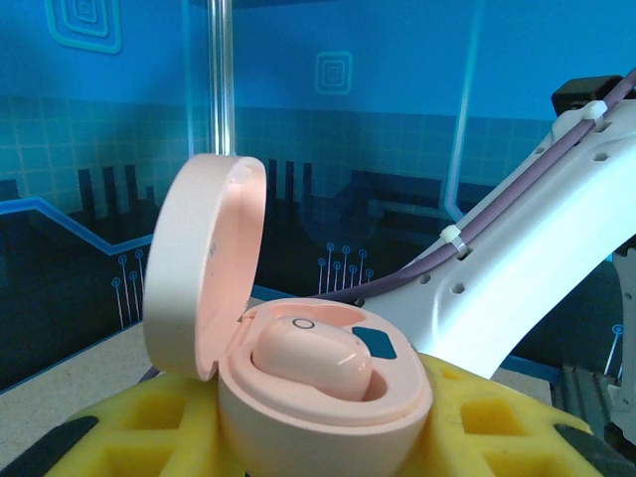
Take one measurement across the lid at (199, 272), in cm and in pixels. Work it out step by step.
Real size ~ 3.5 cm
Endpoints: (177, 372), (226, 156)
Size in the image = sqrt((226 - 177)**2 + (372 - 156)**2) = 221 px
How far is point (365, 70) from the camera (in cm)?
70.0
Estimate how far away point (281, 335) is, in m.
0.065
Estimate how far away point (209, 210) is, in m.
0.054
